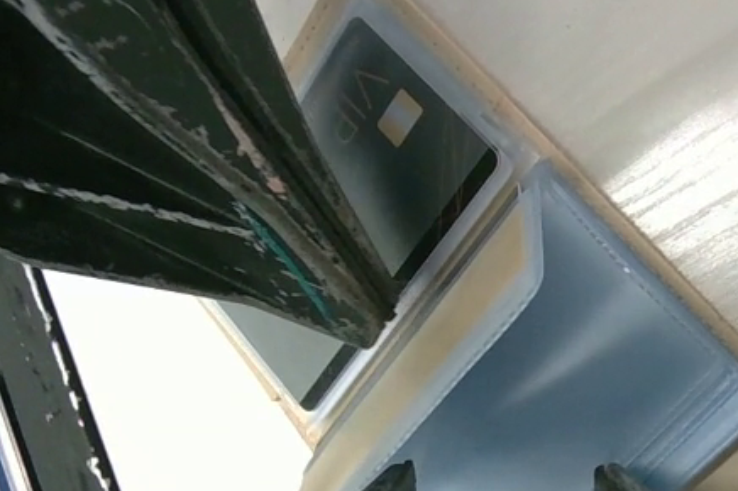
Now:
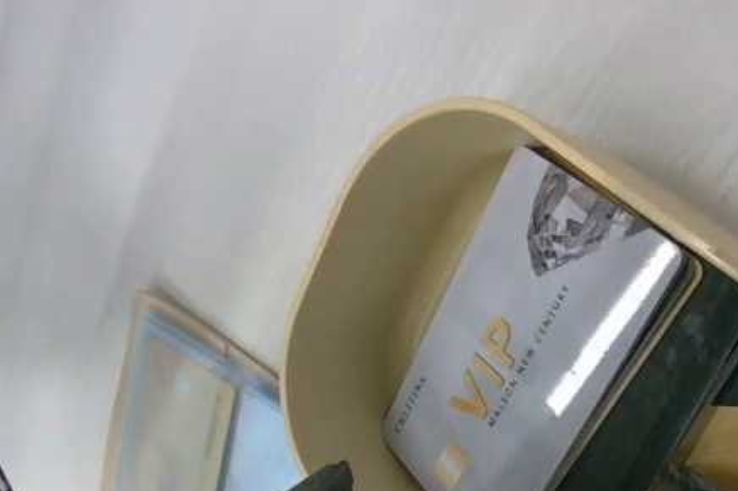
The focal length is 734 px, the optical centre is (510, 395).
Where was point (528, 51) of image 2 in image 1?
out of view
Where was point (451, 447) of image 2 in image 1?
out of view
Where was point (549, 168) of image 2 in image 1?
out of view
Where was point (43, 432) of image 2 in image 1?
hidden
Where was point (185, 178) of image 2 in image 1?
out of view
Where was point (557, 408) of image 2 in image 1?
out of view
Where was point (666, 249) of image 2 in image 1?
out of view
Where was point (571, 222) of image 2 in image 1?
out of view
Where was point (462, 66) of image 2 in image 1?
out of view
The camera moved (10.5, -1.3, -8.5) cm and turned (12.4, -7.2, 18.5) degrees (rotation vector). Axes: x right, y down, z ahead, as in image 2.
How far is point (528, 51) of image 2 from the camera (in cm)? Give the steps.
In image 1: out of view, so can't triangulate
Depth by eye ~ 18.3 cm
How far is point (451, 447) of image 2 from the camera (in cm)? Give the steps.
In image 1: out of view, so can't triangulate
Depth by eye ~ 18.2 cm
